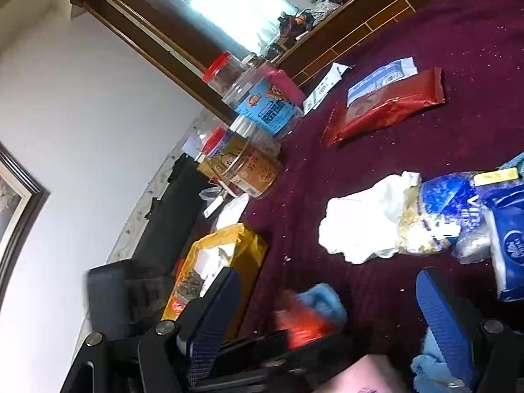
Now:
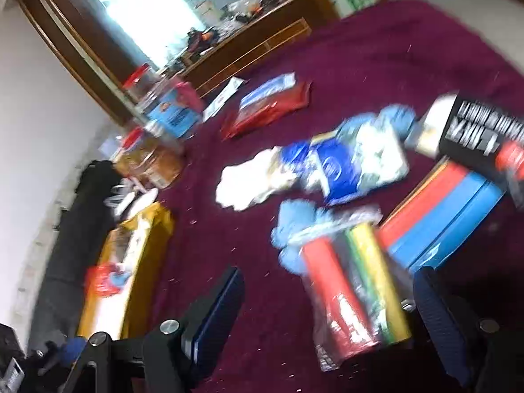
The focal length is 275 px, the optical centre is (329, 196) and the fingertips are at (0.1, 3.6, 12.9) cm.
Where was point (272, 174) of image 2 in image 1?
[409, 227]
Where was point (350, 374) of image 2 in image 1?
out of view
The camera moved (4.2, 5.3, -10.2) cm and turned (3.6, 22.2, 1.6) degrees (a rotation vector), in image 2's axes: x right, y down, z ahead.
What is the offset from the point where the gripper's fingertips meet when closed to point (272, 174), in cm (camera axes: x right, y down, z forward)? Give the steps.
In image 1: (409, 227)
Lens distortion: small
Corrected for the turn = (409, 227) rotated by (-3.6, -22.2, -1.6) degrees = (301, 243)
Disparity in y = 243 - 174 = 69 px
Pixels from centre = 243 - 196 = 47 px
Depth = (focal length · move down - pixels from centre · move ahead) / disparity = (275 · 5.3 - 47 · (-10.2)) / 69 = (1457.5 - (-479.4)) / 69 = 1936.9 / 69 = 28.1 cm
Right of the camera = (x - centre x) · depth / focal length = (272 - 329) · 28.1 / 275 = -5.8 cm
Down from the camera = (y - centre y) · depth / focal length = (174 - 196) · 28.1 / 275 = -2.2 cm
Offset = (right, down, depth) - fingertips = (-5.8, -2.2, 28.1) - (0.1, 3.6, 12.9) = (-5.9, -5.8, 15.2) cm
Between the fingers? no
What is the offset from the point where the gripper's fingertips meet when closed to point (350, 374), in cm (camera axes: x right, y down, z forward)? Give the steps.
In image 1: out of view, so can't triangulate
Estimated depth ≈ 15.2 cm
Right of the camera ≈ 1.4 cm
Down from the camera ≈ 11.7 cm
Offset = (right, down, depth) - fingertips = (1.4, 11.7, 15.2) - (0.1, 3.6, 12.9) = (1.3, 8.1, 2.3) cm
Between the fingers? no
